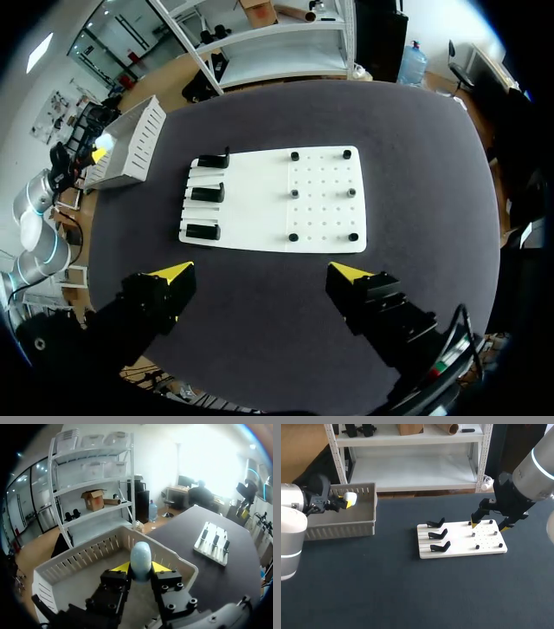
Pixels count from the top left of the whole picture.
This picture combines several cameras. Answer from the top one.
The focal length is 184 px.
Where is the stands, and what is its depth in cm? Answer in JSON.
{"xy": [206, 193], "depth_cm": 27.8}
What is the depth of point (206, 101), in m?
0.396
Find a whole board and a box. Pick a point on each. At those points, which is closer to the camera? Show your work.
Whole board: at (320, 213), depth ≈ 24.3 cm
Box: at (131, 143), depth ≈ 31.9 cm
Compare the depths: 24.3 < 31.9
Closer to the camera: whole board
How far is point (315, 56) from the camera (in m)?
1.159
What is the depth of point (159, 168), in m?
0.374
